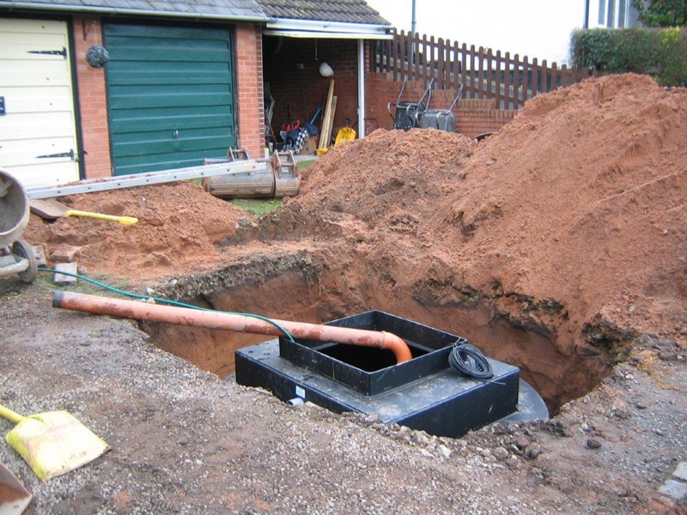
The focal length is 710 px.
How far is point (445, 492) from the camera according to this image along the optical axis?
308cm

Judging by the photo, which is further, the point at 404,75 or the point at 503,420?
the point at 404,75

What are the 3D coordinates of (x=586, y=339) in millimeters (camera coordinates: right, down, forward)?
(1850, 625, 5383)

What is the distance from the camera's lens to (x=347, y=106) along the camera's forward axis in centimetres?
1678

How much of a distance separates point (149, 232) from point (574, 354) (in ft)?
14.1

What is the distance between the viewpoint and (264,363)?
197 inches

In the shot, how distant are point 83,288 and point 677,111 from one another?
5.51 metres

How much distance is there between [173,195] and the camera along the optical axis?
8.09 m

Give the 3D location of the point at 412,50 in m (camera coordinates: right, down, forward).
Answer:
(1.55, -4.64, 15.80)

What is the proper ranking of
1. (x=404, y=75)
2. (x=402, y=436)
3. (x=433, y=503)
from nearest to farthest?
(x=433, y=503) → (x=402, y=436) → (x=404, y=75)

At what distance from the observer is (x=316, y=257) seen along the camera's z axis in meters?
7.39

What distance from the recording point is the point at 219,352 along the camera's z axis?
6.99m

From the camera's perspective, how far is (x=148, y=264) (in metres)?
6.80

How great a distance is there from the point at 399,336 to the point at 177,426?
8.05ft

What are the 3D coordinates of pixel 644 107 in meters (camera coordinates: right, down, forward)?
(2.85, -1.42, 6.69)

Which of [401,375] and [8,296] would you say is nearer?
[401,375]

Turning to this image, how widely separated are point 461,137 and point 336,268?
9.38ft

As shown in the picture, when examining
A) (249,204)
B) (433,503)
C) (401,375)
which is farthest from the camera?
(249,204)

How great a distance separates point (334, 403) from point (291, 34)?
11183mm

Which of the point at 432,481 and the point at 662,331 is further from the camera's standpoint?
the point at 662,331

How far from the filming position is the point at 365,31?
15406mm

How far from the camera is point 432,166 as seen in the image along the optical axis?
848cm

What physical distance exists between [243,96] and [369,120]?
4.24 meters
